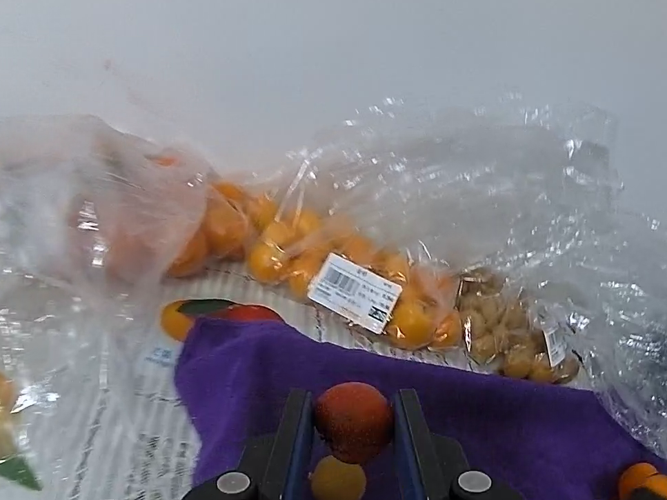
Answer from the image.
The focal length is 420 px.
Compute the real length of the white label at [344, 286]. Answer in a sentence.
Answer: It's about 5.8 cm long.
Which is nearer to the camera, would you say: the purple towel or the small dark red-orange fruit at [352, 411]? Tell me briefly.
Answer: The small dark red-orange fruit, I think.
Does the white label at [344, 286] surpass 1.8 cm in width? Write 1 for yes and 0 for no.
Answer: 1
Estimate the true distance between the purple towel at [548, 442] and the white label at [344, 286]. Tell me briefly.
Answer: Straight line: 18.9 cm.
